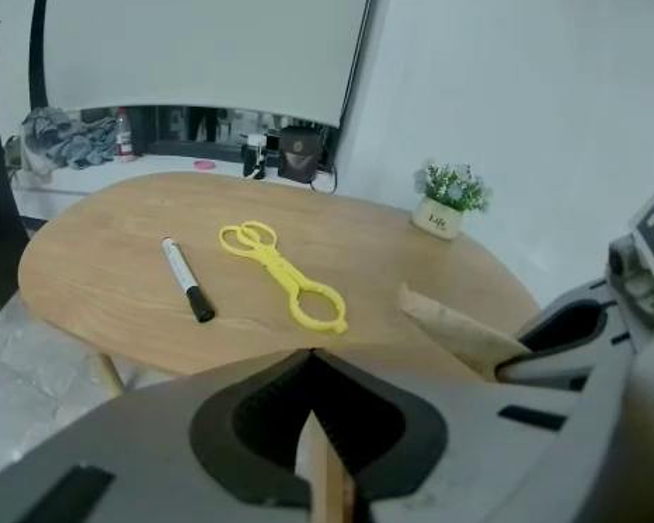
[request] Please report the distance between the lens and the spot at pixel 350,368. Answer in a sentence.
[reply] The range from the camera to the spot at pixel 350,368 is 90 mm.
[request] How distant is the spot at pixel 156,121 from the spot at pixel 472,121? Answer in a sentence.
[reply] The Euclidean distance from the spot at pixel 472,121 to the spot at pixel 156,121 measures 1365 mm.
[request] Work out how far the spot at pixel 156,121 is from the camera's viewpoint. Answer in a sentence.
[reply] The camera sees the spot at pixel 156,121 at a depth of 715 mm.
